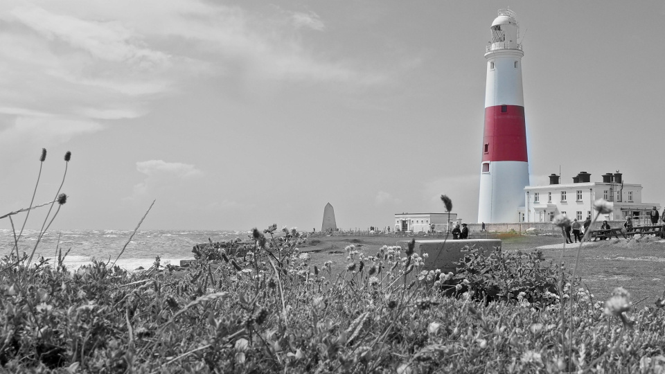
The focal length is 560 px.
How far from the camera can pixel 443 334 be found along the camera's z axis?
282 cm

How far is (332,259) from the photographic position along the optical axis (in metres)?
15.9

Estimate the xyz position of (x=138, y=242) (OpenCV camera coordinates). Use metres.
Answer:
(-12.67, 3.65, 36.88)

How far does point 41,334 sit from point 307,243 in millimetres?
30106

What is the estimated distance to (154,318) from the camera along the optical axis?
2.84m

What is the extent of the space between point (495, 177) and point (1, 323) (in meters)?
41.5

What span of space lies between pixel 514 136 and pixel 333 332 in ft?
129

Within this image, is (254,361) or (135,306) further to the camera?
(135,306)

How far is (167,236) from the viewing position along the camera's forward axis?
5850 centimetres

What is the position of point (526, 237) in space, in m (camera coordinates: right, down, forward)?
(13.44, 3.53, 39.09)

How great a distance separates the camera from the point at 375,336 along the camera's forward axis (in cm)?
260

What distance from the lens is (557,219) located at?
2.14 m

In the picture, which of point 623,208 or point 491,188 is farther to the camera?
point 623,208

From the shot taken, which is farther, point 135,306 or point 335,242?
point 335,242

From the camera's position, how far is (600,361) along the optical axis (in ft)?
8.12

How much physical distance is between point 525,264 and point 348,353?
18.8 ft

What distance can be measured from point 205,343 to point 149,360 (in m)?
0.28

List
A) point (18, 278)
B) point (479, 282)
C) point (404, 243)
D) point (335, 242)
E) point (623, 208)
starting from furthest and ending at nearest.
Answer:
1. point (623, 208)
2. point (335, 242)
3. point (404, 243)
4. point (479, 282)
5. point (18, 278)

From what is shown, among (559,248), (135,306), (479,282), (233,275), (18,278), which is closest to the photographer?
(135,306)

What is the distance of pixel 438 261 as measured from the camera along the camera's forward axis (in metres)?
8.32

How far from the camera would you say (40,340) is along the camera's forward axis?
7.31ft

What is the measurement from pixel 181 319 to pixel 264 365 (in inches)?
22.3

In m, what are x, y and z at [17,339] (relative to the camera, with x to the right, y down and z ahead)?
(-1.26, 0.61, 2.25)
